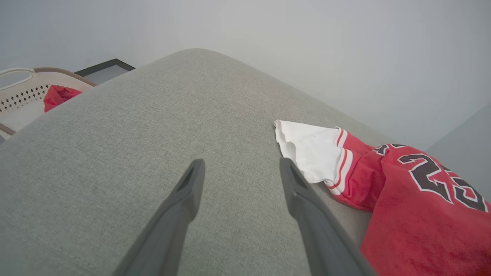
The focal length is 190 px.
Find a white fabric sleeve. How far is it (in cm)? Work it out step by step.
Position in the image: (305, 141)
Edge pixels: (280, 149), (340, 157)
Size in pixels = sqrt((340 - 280)^2 + (157 - 149)^2) = 61 px
Real size: about 8.4 cm
Distance = focal length * real size / size in pixels = 190 * 8.4 / 61 = 26.2 cm
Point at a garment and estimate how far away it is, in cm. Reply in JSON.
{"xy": [428, 238], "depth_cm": 16.4}
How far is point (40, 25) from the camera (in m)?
0.561
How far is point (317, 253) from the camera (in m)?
0.063
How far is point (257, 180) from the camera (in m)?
0.234
